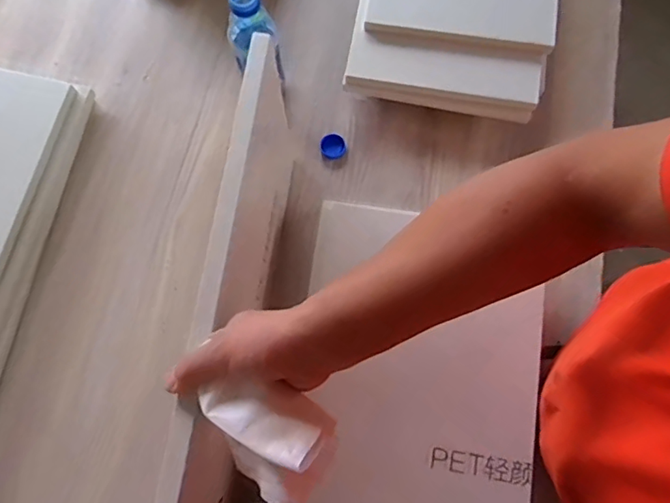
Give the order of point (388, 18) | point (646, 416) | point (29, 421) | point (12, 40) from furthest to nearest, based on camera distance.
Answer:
point (12, 40), point (388, 18), point (29, 421), point (646, 416)

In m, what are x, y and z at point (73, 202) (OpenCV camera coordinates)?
(-0.393, -0.074, 0.779)

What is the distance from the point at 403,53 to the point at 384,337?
530 millimetres

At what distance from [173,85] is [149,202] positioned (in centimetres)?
20.6

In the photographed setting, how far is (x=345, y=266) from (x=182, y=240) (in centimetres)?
26.1

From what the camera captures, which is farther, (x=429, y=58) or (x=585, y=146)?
(x=429, y=58)

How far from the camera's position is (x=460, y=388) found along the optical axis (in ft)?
2.685

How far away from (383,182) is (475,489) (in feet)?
1.524

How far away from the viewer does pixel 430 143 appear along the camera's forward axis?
2.719 feet

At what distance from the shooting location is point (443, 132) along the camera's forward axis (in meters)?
0.824

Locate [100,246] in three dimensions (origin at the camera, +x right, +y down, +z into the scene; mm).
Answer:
(-345, -7, 764)

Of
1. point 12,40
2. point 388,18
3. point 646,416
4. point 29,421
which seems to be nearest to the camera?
point 646,416

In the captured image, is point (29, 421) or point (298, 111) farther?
point (298, 111)

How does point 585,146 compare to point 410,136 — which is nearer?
point 585,146

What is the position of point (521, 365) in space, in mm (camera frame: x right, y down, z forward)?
(302, 184, 838)

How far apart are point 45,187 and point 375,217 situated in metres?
0.493

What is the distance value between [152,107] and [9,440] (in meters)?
0.527

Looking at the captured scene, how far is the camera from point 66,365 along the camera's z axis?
2.391ft

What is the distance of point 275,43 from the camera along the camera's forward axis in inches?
29.06

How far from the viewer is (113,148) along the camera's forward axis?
818 millimetres

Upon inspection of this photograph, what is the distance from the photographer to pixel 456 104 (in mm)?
782

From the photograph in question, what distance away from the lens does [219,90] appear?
84.3 centimetres

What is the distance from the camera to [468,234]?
0.364m
